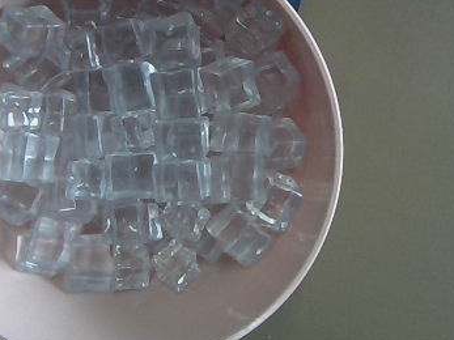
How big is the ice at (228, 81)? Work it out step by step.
Actual size ≈ 2.7 cm
Opposite edges: (225, 57), (233, 110)
Size in pixels = √((233 − 225)² + (110 − 57)²) = 54 px
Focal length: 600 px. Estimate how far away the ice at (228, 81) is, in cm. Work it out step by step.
Distance = focal length × actual size ÷ size in pixels = 600 × 2.7 ÷ 54 = 30.0 cm
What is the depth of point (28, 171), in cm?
30.3
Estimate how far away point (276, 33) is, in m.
0.29
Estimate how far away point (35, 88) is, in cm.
30.6
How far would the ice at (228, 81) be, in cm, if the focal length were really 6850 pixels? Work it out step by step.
Distance = focal length × actual size ÷ size in pixels = 6850 × 2.7 ÷ 54 = 342.5 cm
